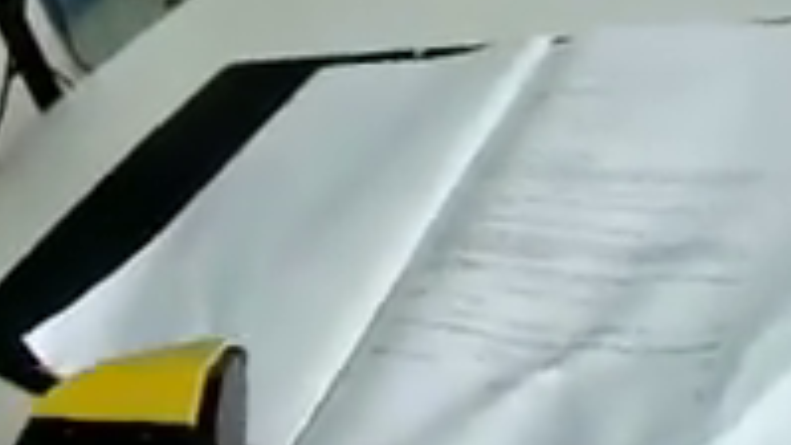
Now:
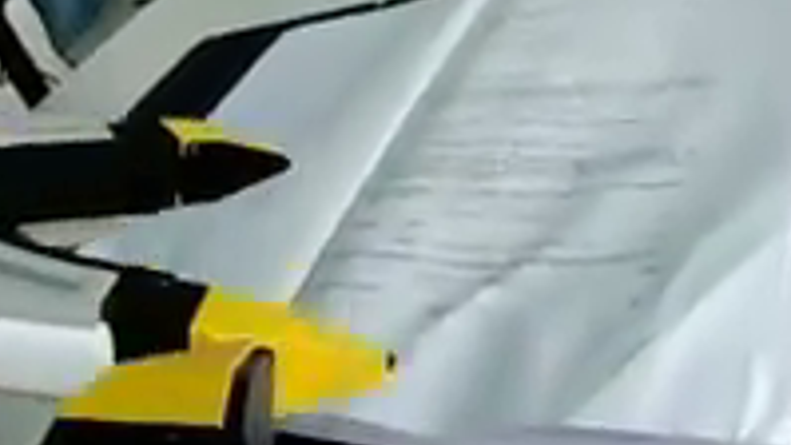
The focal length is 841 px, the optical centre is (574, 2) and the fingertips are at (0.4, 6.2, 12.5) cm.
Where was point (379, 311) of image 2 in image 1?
[438, 383]
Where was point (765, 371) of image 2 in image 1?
out of view
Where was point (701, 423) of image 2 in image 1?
out of view
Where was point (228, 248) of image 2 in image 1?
[270, 300]
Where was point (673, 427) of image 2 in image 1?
out of view
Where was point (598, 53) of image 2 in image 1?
[648, 138]
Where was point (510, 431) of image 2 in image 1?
out of view
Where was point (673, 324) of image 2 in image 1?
[735, 419]
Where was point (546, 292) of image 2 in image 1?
[607, 377]
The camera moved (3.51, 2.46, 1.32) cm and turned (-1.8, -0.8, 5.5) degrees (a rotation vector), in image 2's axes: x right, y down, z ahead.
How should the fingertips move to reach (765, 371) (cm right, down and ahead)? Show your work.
Same point in image 1: out of view, so can't triangulate
Depth ~ 19.4 cm
Right of the camera ~ 4.8 cm
Down from the camera ~ 9.3 cm
Offset = (right, down, depth) - fingertips = (4.8, 9.3, 19.4) - (0.4, 6.2, 12.5) = (4.4, 3.1, 6.9) cm
Between the fingers? no
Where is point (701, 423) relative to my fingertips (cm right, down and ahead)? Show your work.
Same point in image 1: out of view, so can't triangulate
Depth ~ 18.4 cm
Right of the camera ~ 3.1 cm
Down from the camera ~ 10.2 cm
Offset = (right, down, depth) - fingertips = (3.1, 10.2, 18.4) - (0.4, 6.2, 12.5) = (2.7, 4.0, 5.9) cm
Between the fingers? no
